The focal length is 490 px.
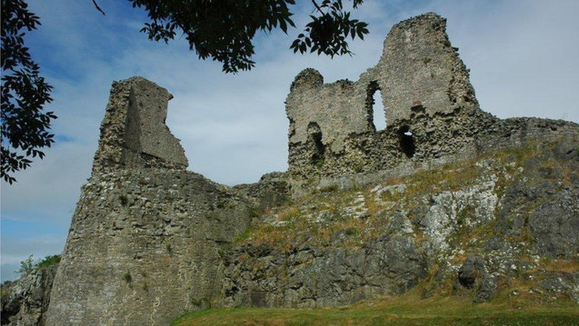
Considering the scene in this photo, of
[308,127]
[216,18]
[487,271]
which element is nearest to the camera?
[216,18]

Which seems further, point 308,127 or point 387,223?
point 308,127

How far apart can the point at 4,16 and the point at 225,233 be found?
13.8 meters

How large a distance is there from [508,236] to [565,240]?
4.60ft

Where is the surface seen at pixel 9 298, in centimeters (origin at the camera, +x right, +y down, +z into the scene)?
(-1280, 619, 2264)

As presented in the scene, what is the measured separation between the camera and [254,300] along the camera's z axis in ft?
56.4

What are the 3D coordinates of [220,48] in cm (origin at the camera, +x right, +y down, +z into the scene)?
(-102, -170, 736)

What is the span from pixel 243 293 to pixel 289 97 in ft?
44.7

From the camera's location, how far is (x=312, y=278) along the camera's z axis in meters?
16.1

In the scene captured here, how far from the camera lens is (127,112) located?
84.2 feet

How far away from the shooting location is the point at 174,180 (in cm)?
1947

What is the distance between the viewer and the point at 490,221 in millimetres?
14875

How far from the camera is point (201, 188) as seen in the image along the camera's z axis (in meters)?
19.9

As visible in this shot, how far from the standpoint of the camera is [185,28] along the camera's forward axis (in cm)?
818

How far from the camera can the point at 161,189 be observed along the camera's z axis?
1912cm

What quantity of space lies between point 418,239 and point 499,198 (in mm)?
2881

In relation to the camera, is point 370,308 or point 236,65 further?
point 370,308

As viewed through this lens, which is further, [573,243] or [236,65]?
[573,243]

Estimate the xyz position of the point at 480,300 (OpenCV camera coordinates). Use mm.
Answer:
(4643, 3340, 12008)

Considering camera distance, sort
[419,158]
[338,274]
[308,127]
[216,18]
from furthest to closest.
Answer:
1. [308,127]
2. [419,158]
3. [338,274]
4. [216,18]

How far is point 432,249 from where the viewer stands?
1480cm

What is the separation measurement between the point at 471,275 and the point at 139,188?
12181 millimetres

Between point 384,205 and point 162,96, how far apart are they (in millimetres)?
16903
